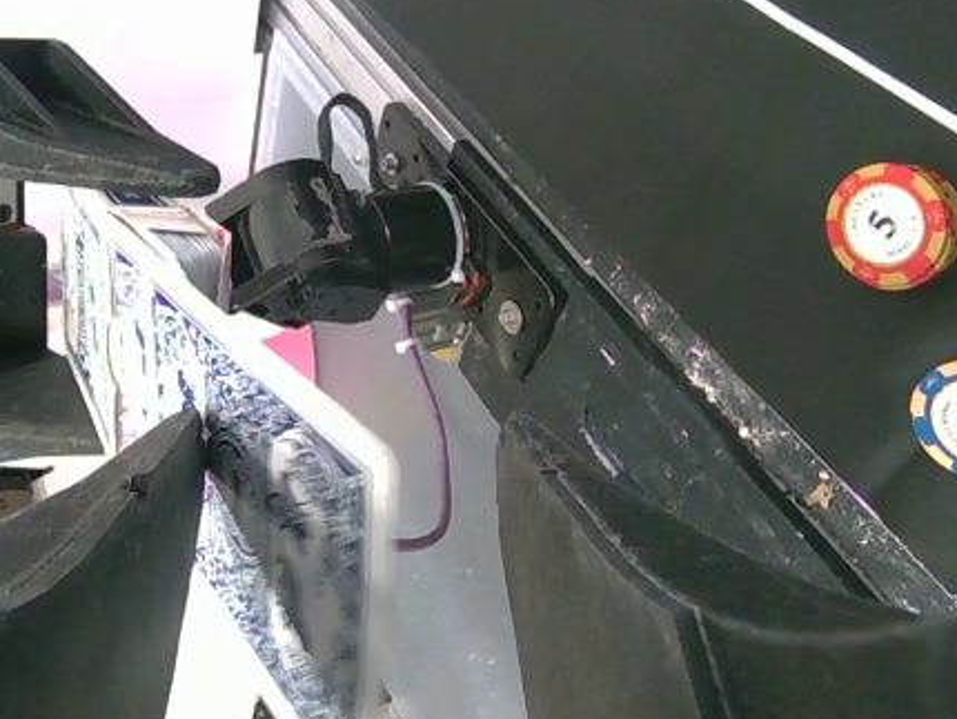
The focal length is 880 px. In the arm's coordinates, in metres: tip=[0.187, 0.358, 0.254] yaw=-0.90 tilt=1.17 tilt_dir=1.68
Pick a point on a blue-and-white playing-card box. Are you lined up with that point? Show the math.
Blue-and-white playing-card box: pixel (294, 537)
Going straight down, the gripper lands at: (348, 429)
Offset right in the picture ≈ 0.022 m (measured parallel to the ground, though from here the point appears left of the landing spot)
Offset up in the picture ≈ -0.003 m
Picture right, in the arm's axes = (cos(yaw), sin(yaw)) = (cos(-0.90), sin(-0.90)) = (0.622, -0.783)
Picture up, in the arm's axes = (-sin(yaw), cos(yaw)) = (0.783, 0.622)
Move = offset right * picture right + offset up * picture up = 0.022 * (0.622, -0.783) + (-0.003) * (0.783, 0.622) = (0.011, -0.019) m
Target = tip + move = (0.187, 0.358) + (0.011, -0.019) = (0.198, 0.339) m
Distance to move = sqrt(0.011^2 + (-0.019)^2) = 0.022 m
Lined up (within 0.02 m)? 0.022 >= 0.02, so no
